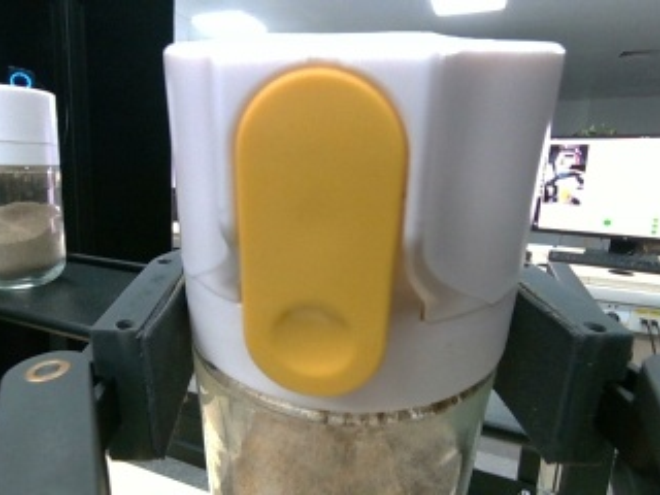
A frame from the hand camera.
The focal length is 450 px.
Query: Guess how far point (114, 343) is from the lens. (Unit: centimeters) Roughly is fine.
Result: 7 cm.
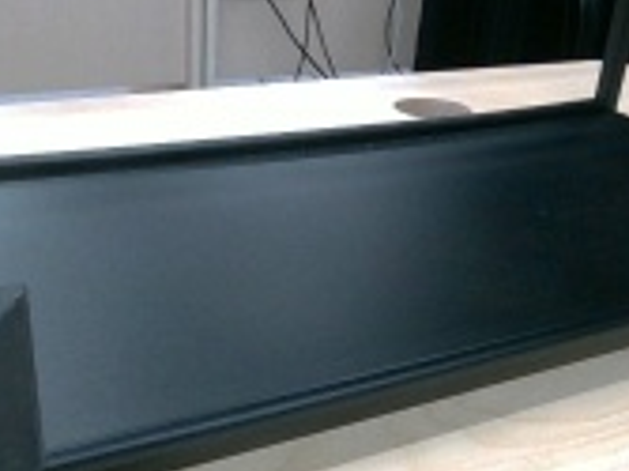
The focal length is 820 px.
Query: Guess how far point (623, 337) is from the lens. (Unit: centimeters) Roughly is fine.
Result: 34 cm.
